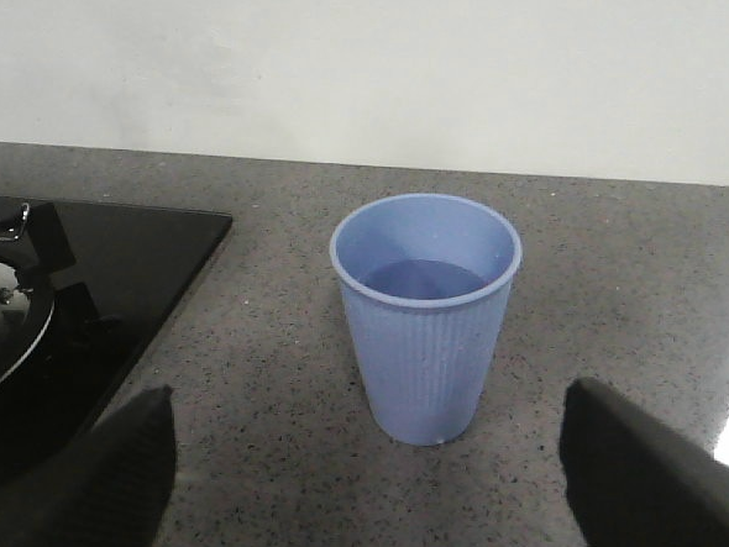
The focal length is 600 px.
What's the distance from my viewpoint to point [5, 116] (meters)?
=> 0.590 meters
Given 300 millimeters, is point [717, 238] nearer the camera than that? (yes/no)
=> no
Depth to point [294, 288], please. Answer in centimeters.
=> 41.5 centimeters
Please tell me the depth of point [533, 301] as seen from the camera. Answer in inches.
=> 15.5 inches
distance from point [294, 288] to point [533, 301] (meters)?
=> 0.159 meters
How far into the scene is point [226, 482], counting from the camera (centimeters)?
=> 30.1 centimeters
